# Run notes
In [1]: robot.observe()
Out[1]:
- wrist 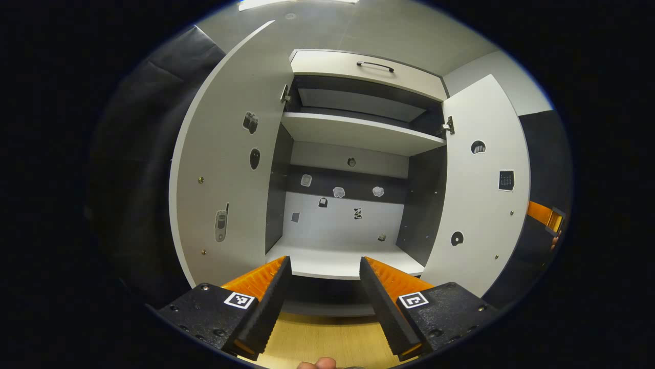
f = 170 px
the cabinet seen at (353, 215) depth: 24.3 inches
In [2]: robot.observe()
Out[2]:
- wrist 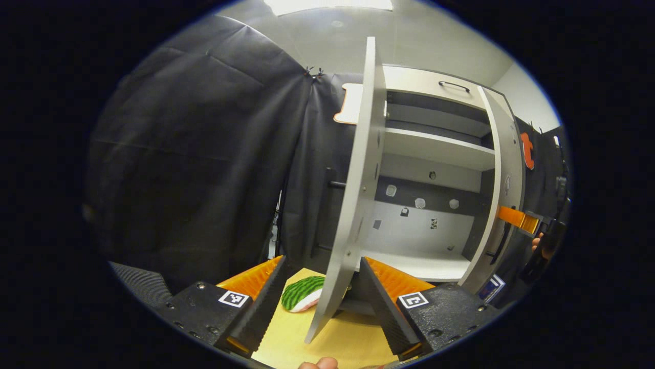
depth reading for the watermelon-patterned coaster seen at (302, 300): 16.6 inches
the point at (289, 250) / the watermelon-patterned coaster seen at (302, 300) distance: 11.6 inches
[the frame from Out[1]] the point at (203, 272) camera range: 5.0 inches
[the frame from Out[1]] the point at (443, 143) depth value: 15.0 inches
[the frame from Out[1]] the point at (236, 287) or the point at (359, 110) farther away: the point at (359, 110)
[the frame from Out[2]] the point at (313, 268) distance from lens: 28.3 inches
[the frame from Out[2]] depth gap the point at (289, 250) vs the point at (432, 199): 4.8 inches
